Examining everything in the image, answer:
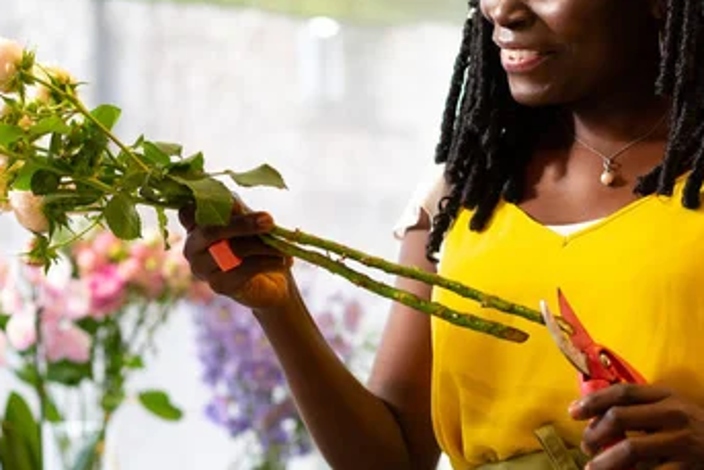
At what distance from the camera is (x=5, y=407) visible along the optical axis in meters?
2.20

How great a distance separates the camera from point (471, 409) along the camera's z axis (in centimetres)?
114

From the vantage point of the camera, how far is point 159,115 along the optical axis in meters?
2.64

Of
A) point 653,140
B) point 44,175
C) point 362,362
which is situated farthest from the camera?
point 362,362

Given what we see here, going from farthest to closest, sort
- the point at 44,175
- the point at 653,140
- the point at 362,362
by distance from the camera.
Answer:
the point at 362,362 → the point at 653,140 → the point at 44,175

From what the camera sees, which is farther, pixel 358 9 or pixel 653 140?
pixel 358 9

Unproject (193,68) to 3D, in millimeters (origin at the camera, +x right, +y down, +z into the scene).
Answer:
(-267, -281, 2684)

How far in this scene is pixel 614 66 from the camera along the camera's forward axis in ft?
3.85

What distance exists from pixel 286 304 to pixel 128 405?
4.83 ft

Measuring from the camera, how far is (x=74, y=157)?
0.99 metres

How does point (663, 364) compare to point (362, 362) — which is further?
point (362, 362)

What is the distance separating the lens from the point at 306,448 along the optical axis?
247 cm

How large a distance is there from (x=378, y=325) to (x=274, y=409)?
0.34 metres

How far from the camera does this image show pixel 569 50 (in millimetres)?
1148

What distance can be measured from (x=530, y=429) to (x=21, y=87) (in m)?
0.41

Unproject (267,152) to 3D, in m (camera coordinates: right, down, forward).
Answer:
(-0.14, -0.14, 2.73)

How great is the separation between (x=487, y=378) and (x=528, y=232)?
111 millimetres

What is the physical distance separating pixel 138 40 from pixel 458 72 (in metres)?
1.35

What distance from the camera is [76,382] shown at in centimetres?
219

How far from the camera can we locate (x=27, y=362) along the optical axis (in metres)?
2.19

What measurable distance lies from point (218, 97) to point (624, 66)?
5.18 feet

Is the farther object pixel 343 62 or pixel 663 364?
pixel 343 62

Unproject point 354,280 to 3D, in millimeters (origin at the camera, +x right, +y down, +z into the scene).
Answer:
(1, 31, 1083)
